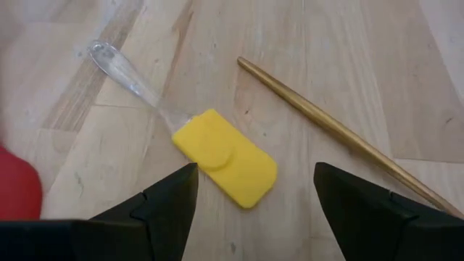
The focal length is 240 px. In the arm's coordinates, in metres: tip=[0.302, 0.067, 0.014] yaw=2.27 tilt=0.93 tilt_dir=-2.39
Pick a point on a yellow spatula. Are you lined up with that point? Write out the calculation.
Yellow spatula: pixel (226, 167)
Spot straight below the gripper: (255, 182)
Gap right in the picture ≈ -0.016 m
Gap up in the picture ≈ 0.008 m
Picture right, in the arm's axes = (cos(yaw), sin(yaw)) = (cos(2.27), sin(2.27)) = (-0.644, 0.765)
Picture up, in the arm's axes = (-sin(yaw), cos(yaw)) = (-0.765, -0.644)
Move = gap right · picture right + gap up · picture up = -0.016 · (-0.644, 0.765) + 0.008 · (-0.765, -0.644) = (0.004, -0.017) m
New position = tip + move = (0.302, 0.067) + (0.004, -0.017) = (0.306, 0.050) m
Length of the move = √(0.004² + (-0.017)²) = 0.017 m
Lined up (within 0.02 m)? 0.017 < 0.02, so yes
